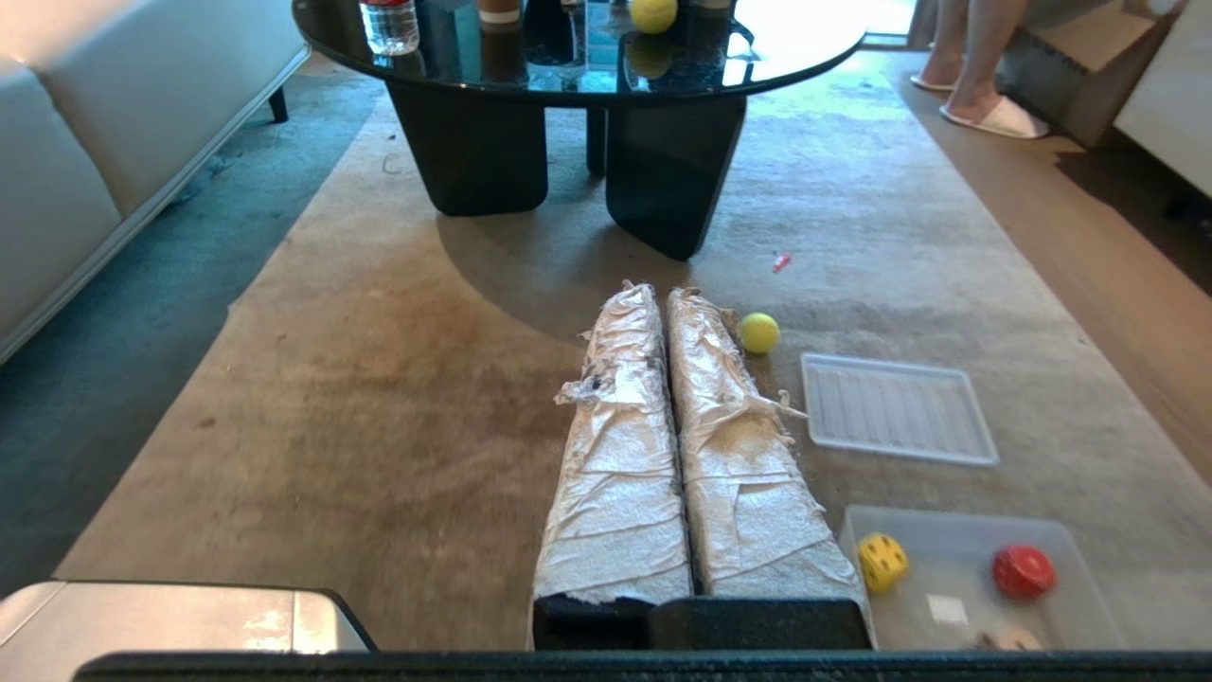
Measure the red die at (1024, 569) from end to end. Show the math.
Actual size: about 6.7 cm
Opposite edges: (1024, 546), (1024, 601)
Apparent size = 601 - 546 = 55 px
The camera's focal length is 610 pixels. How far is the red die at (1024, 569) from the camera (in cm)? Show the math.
Distance from the camera = focal length * actual size / apparent size = 610 * 6.7 / 55 = 74.3 cm
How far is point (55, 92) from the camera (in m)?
0.850
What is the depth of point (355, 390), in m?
0.968
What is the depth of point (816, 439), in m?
0.913
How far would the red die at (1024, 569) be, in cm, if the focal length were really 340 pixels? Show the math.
Distance from the camera = focal length * actual size / apparent size = 340 * 6.7 / 55 = 41.4 cm
